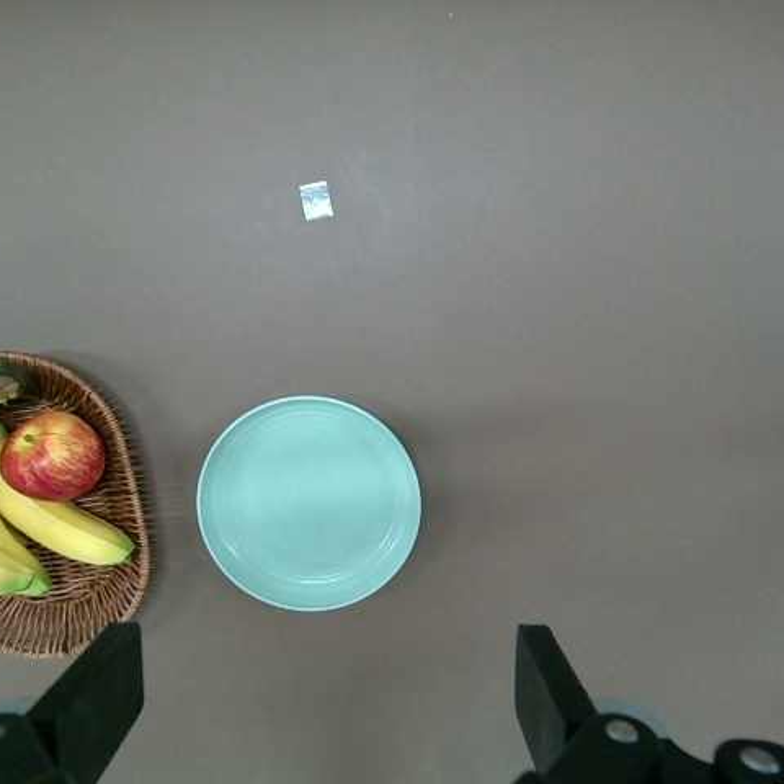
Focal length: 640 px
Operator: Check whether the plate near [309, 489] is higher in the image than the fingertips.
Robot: yep
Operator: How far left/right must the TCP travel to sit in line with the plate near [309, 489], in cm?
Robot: 4.7 cm to the left
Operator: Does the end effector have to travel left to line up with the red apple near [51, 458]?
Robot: yep
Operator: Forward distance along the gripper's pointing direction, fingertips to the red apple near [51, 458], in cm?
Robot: 33.5 cm
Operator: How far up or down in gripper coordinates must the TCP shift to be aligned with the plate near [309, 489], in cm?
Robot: 5.6 cm down
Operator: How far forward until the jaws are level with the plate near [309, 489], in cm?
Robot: 41.2 cm
